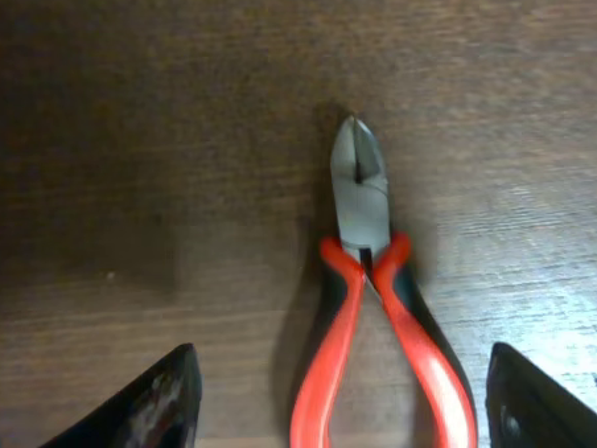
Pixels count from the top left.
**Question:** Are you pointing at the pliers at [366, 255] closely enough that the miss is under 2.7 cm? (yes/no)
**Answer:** yes

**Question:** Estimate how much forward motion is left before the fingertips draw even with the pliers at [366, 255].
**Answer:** approx. 0.023 m

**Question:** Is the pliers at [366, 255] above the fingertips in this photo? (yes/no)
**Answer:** yes

